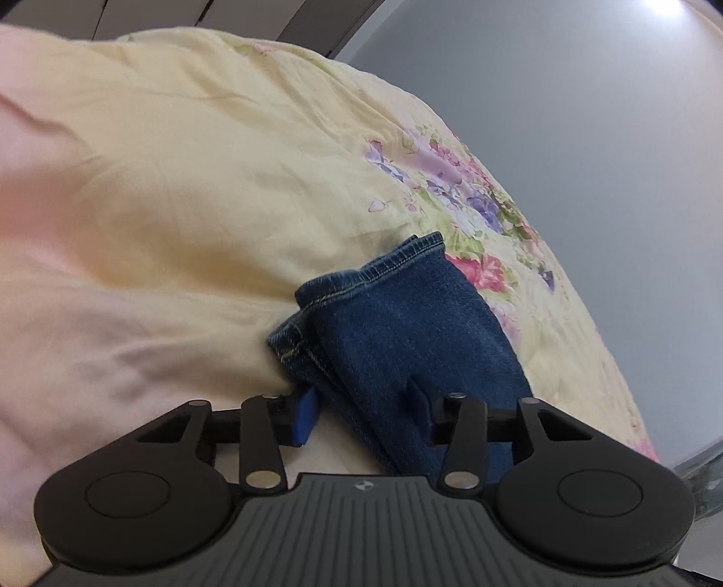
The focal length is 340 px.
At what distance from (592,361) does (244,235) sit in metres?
0.63

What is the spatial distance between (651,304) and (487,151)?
4.297ft

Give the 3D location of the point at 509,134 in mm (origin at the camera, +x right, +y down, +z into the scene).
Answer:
(851, -975, 1653)

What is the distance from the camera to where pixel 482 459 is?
2.64 inches

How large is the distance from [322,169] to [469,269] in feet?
0.57

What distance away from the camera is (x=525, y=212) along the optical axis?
5.624 feet

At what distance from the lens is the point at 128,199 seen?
10.2cm

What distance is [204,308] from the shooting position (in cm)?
11.3

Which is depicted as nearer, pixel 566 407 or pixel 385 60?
pixel 566 407

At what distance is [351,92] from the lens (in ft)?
1.08

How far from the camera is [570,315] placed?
1.819 feet

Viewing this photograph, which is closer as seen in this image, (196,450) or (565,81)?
(196,450)

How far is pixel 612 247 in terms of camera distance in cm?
144.7

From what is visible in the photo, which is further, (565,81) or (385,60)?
(385,60)

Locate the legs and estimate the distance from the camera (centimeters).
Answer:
[398, 316], 17.5 centimeters

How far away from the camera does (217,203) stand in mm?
137

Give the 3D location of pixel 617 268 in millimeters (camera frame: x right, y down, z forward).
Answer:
(1393, -183, 1451)

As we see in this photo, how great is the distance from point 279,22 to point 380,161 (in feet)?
4.46
